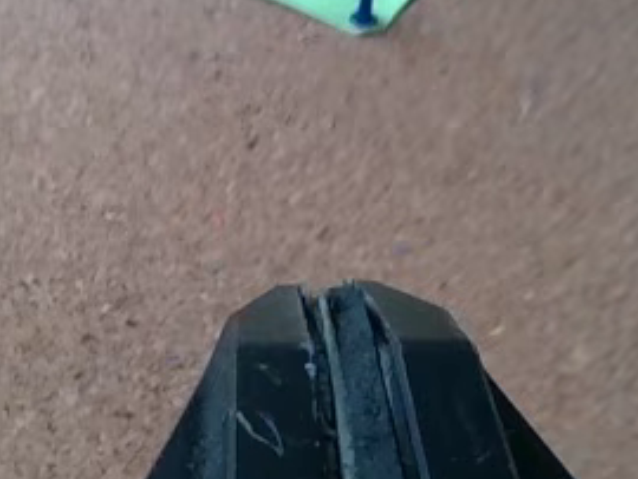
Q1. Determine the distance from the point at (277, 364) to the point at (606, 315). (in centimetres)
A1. about 13.6cm

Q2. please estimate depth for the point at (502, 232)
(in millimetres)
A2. about 207mm

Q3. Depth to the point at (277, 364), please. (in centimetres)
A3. about 7.4cm

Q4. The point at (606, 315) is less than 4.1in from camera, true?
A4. no

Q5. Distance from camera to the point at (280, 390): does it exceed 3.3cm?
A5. yes

